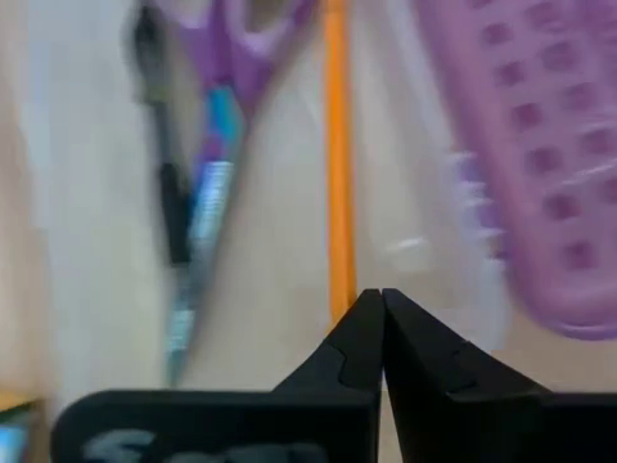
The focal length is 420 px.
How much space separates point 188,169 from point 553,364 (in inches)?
5.82

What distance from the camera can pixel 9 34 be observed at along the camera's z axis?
0.216 m

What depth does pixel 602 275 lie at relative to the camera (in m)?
0.123

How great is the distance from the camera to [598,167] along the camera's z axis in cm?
12.9

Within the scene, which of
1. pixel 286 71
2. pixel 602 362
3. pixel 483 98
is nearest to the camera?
pixel 602 362

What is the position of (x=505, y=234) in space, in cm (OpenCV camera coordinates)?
(6.6, 0.1, 13.3)

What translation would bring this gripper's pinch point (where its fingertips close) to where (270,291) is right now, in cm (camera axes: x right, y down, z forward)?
(-3.2, 0.3, 4.5)

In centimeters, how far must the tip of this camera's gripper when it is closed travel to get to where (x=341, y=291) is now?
3.7

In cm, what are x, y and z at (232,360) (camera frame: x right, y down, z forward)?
(-2.7, 4.7, 15.2)

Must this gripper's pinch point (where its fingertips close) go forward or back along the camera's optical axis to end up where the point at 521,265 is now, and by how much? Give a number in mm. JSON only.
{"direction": "forward", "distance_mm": 22}

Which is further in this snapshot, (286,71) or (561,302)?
(286,71)

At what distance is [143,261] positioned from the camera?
0.171 meters

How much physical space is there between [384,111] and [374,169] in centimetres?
2.3

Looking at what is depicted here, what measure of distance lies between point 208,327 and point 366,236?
6.8 cm

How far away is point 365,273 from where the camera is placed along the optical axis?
144 mm

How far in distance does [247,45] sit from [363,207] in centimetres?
7.7

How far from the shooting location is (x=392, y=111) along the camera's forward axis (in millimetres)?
152

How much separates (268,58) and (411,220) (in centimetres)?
8.2

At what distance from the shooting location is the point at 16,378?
0.178 m

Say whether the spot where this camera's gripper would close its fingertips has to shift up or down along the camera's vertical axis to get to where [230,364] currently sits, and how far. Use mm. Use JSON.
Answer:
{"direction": "down", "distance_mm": 29}

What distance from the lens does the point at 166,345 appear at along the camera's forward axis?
162 millimetres

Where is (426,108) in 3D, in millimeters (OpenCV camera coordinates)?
(43, -45, 149)

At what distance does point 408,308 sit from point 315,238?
0.216ft

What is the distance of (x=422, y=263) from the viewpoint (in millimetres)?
140

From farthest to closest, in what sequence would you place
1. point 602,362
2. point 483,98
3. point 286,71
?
point 286,71
point 483,98
point 602,362

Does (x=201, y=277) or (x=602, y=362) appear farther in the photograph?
(x=201, y=277)

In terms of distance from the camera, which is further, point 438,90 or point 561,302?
point 438,90
